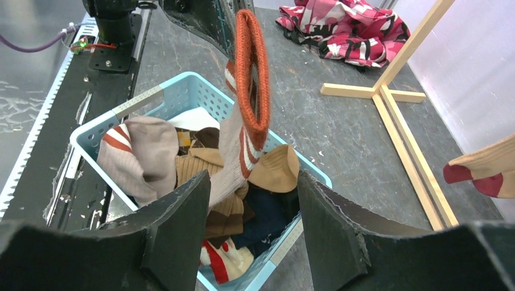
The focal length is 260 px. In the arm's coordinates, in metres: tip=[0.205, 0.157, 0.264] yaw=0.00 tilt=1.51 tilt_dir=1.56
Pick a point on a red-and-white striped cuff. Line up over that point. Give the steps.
Red-and-white striped cuff: pixel (246, 79)
Where the gripper would land: (253, 175)
Gap right in the image ≈ -0.014 m
Gap up in the image ≈ 0.021 m
Image right, in the arm's axes = (cos(yaw), sin(yaw)) = (cos(0.00), sin(0.00)) = (1.000, 0.000)
Image up, in the arm's axes = (-sin(yaw), cos(yaw)) = (0.000, 1.000)
Move = gap right · image right + gap up · image up = -0.014 · (1.000, 0.000) + 0.021 · (0.000, 1.000) = (-0.014, 0.021) m
Goal = tip + move = (0.205, 0.157) + (-0.014, 0.021) = (0.191, 0.178) m
Length of the move = √((-0.014)² + 0.021²) = 0.025 m
Lined up before moving (within 0.02 m)? 0.025 ≥ 0.02, so no
